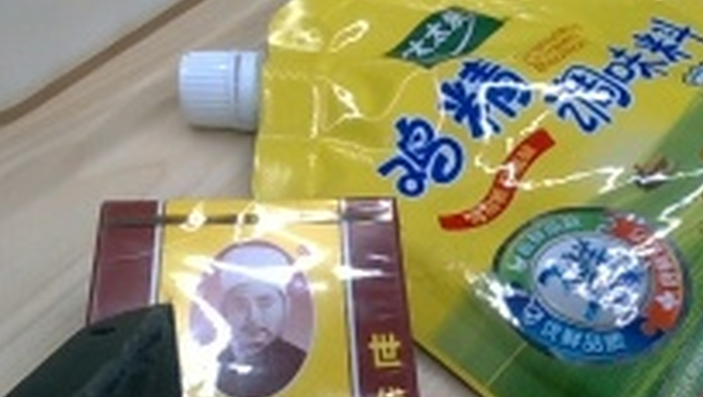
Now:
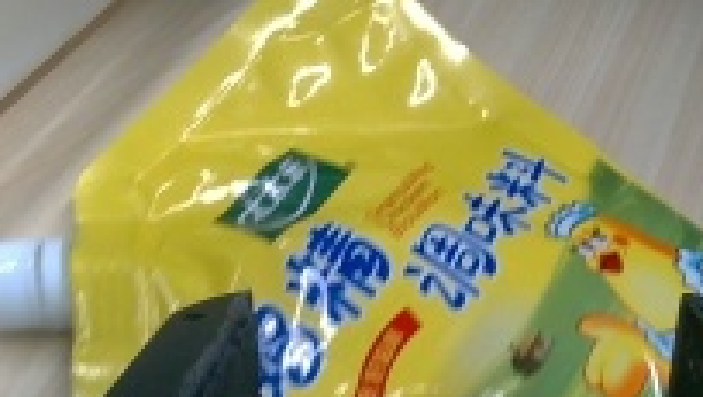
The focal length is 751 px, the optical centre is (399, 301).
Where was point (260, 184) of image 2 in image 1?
[425, 28]
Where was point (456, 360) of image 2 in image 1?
[583, 171]
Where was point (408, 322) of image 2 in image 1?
[543, 139]
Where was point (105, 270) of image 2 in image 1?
[287, 85]
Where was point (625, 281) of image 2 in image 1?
out of view
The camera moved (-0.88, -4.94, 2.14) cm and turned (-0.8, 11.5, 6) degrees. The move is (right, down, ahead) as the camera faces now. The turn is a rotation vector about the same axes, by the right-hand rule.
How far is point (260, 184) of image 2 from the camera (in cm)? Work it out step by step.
In image 1: (425, 28)
Lens distortion: small
Without the rotation = (425, 28) rotated by (0.8, -11.5, -6) degrees = (243, 18)
Shift in y = 18 - 184 = -166 px
Pixels from centre = 18 - 301 = -283 px
Depth = (focal length × move down - pixels from centre × move ahead) / shift = (751 × (-4.94) - (-283) × 2.14) / (-166) = (-3709.94 - (-605.62)) / (-166) = -3104.32 / (-166) = 18.7 cm
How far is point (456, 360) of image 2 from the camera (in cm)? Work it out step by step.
In image 1: (583, 171)
Lens distortion: small
Without the rotation = (583, 171) rotated by (0.8, -11.5, -6) degrees = (415, 153)
Shift in y = 153 - 360 = -207 px
Pixels from centre = 153 - 301 = -148 px
Depth = (focal length × move down - pixels from centre × move ahead) / shift = (751 × (-4.94) - (-148) × 2.14) / (-207) = (-3709.94 - (-316.72)) / (-207) = -3393.22 / (-207) = 16.4 cm
